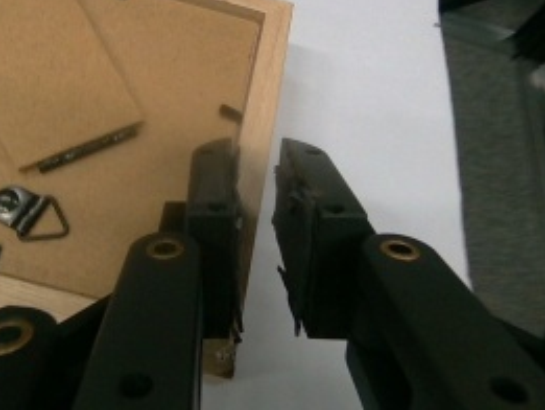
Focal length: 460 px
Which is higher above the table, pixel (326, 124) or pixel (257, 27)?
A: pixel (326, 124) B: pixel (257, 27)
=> B
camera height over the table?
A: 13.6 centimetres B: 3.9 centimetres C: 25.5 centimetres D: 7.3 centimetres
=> A
